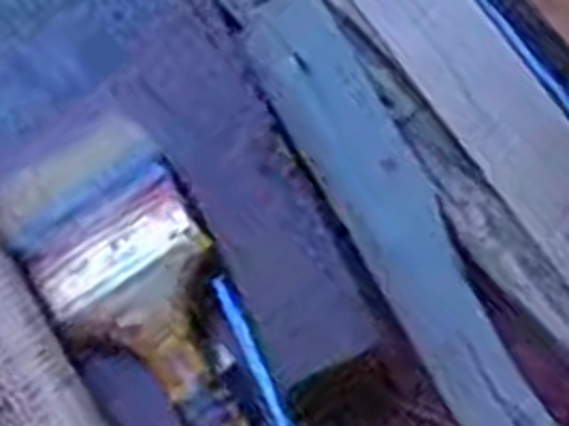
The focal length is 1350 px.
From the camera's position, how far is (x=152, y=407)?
0.53m

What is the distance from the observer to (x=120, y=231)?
55.4 centimetres

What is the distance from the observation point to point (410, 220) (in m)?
0.54

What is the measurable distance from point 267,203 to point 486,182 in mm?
89

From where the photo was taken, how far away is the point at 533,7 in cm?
54.8

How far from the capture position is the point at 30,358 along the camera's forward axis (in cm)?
52.4

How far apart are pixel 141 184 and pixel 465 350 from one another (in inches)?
5.84

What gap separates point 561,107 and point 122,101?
0.18 metres

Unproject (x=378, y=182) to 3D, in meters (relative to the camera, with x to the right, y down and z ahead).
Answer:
(0.038, -0.012, 0.548)

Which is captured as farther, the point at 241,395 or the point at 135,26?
the point at 135,26

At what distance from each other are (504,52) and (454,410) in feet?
0.49

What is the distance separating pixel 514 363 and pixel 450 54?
13.2 centimetres

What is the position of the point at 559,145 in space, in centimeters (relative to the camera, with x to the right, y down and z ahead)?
(11.1, -2.7, 53.5)

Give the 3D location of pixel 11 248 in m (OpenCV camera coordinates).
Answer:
(-0.108, 0.014, 0.561)

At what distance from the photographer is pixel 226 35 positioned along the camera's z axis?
580 mm

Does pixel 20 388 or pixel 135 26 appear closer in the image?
pixel 20 388

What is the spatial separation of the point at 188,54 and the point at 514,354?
18.9 cm

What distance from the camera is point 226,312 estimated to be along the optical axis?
1.778 feet

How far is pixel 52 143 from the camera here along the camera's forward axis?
1.901ft

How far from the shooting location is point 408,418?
0.52 metres
